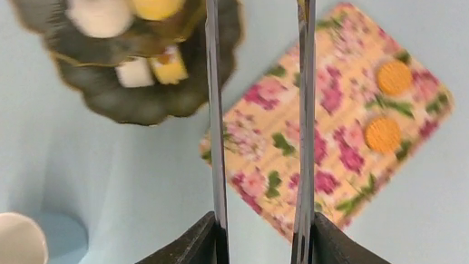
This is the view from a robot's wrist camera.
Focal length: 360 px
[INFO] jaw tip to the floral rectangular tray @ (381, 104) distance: 383 millimetres
